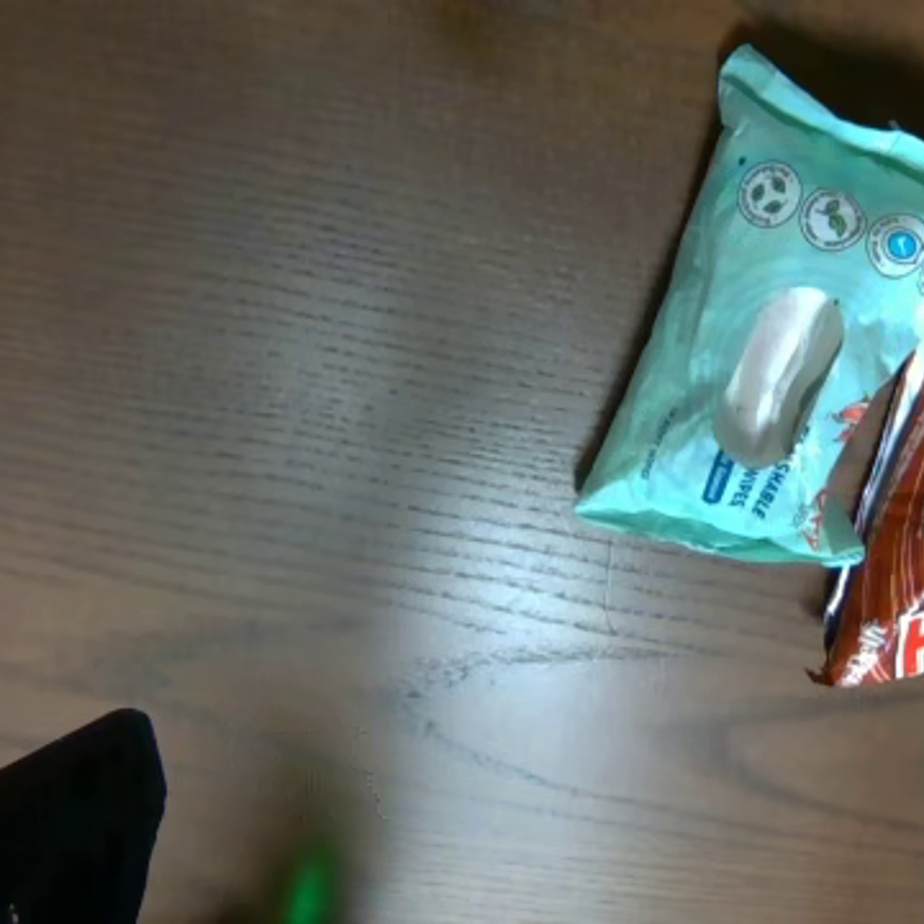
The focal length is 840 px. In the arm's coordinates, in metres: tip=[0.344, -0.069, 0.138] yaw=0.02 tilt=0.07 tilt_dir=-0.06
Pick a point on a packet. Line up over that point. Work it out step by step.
Packet: pixel (850, 234)
Spot straight below the gripper: (518, 345)
Error right in the picture ≈ 0.071 m
Error up in the picture ≈ 0.039 m
Picture right, in the arm's axes = (cos(yaw), sin(yaw)) = (cos(0.02), sin(0.02)) = (1.000, 0.020)
Picture up, in the arm's axes = (-sin(yaw), cos(yaw)) = (-0.020, 1.000)
Move = error right × picture right + error up × picture up = 0.071 × (1.000, 0.020) + 0.039 × (-0.020, 1.000) = (0.070, 0.040) m
Goal = tip + move = (0.344, -0.069) + (0.070, 0.040) = (0.414, -0.029) m
Length of the move = √(0.070² + 0.040²) = 0.081 m
Lined up already (within 0.02 m)? 0.081 ≥ 0.02, so no
